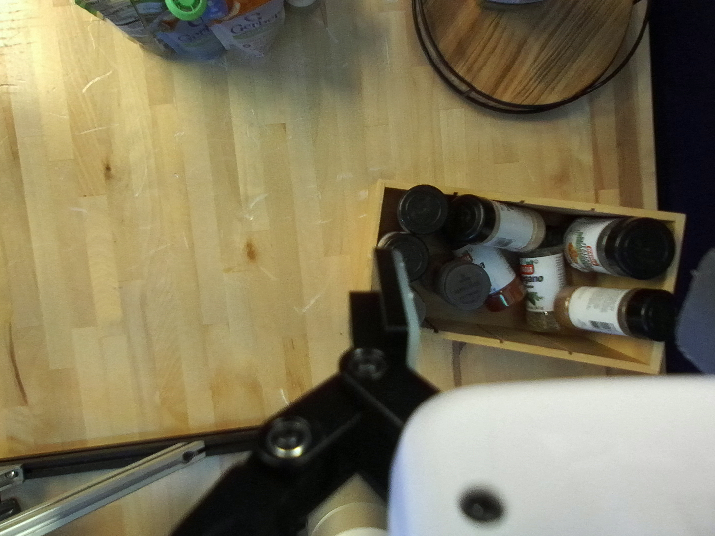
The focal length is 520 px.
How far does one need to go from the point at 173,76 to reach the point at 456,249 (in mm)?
348

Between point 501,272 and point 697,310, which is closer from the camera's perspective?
point 697,310

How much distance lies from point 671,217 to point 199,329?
1.568 ft

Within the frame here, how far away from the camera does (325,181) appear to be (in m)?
0.57

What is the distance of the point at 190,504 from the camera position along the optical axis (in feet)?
1.93

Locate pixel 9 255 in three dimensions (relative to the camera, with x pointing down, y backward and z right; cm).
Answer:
(-1.3, -54.4, -37.5)

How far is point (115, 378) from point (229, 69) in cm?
36.0

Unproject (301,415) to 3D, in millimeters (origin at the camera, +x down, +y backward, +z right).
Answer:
(30, -108, -12)

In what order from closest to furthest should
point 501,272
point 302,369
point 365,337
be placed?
point 365,337, point 501,272, point 302,369

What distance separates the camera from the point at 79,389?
564 mm

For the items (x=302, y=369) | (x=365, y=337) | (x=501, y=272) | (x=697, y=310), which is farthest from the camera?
(x=302, y=369)

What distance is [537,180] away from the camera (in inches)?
23.27

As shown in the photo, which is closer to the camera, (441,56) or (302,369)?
(441,56)

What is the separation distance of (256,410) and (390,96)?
0.38 metres

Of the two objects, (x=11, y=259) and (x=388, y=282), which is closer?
(x=388, y=282)

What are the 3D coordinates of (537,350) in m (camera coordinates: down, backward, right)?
(0.078, -0.502, 0.170)

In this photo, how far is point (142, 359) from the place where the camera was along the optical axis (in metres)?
0.57

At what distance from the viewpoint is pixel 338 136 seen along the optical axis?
566 millimetres

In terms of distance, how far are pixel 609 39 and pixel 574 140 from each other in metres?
0.11

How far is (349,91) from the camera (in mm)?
563

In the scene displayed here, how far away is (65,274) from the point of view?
1.810ft

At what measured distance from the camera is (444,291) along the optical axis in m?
0.47
